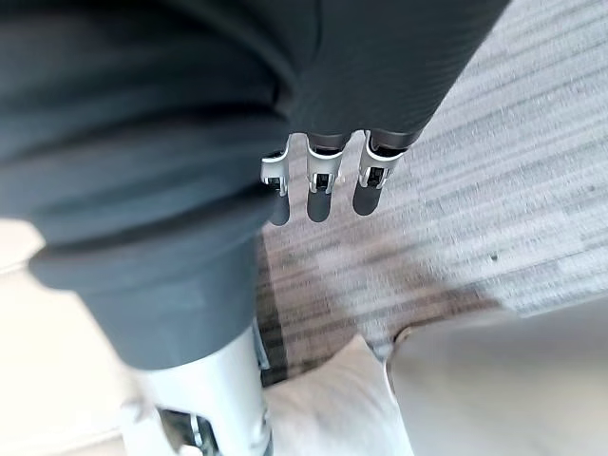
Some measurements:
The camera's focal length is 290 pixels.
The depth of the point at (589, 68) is 0.464 metres.
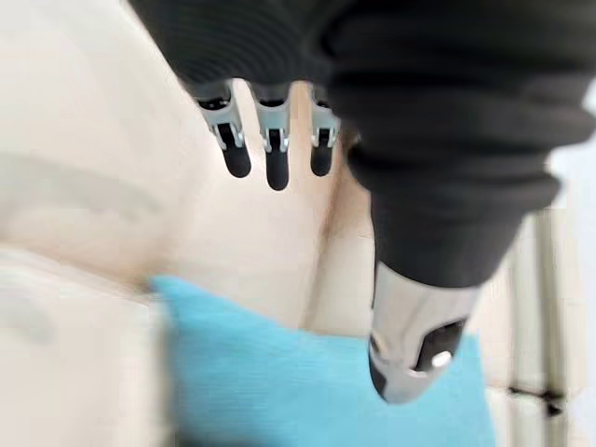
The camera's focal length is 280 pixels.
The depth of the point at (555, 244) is 0.486 metres.
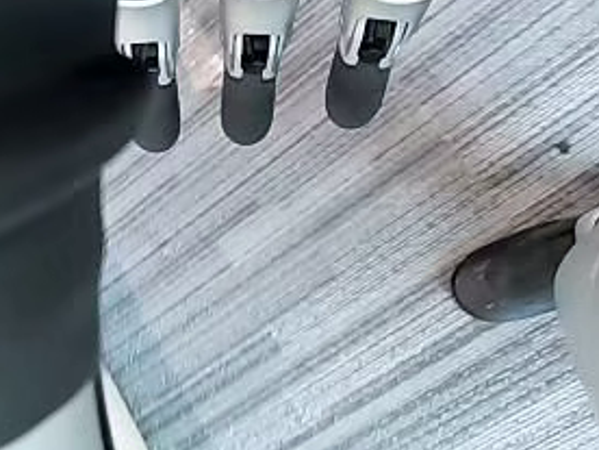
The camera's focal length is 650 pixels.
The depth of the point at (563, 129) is 0.562 metres.
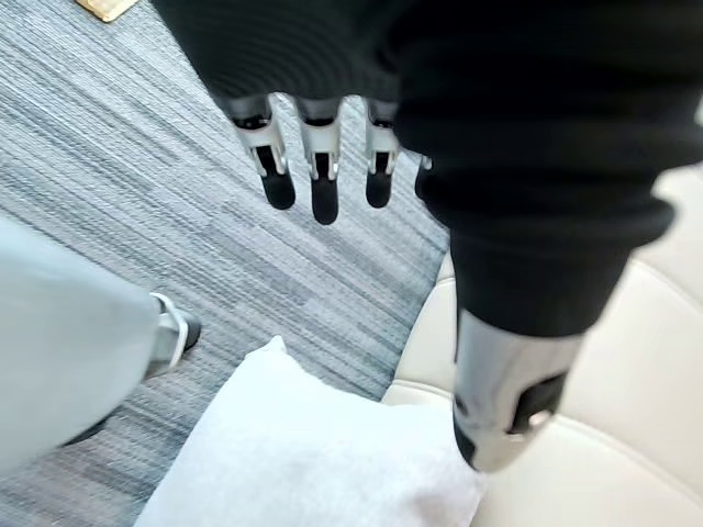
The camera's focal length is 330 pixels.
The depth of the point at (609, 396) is 0.295 metres.
